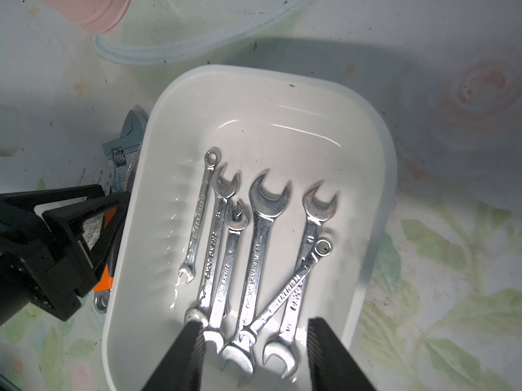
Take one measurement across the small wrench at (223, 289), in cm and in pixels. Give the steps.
True size ≈ 12.5 cm
Edges: (213, 342), (240, 200)
Size in the image = √((240 − 213)² + (342 − 200)²) = 145 px
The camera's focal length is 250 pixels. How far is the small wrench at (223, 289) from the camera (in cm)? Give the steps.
Distance from the camera = focal length × true size / size in the image = 250 × 12.5 / 145 = 21.6 cm
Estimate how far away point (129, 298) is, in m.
0.204
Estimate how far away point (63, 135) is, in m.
0.317
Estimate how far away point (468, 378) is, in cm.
17.1
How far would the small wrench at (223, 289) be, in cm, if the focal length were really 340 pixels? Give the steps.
Distance from the camera = focal length × true size / size in the image = 340 × 12.5 / 145 = 29.3 cm
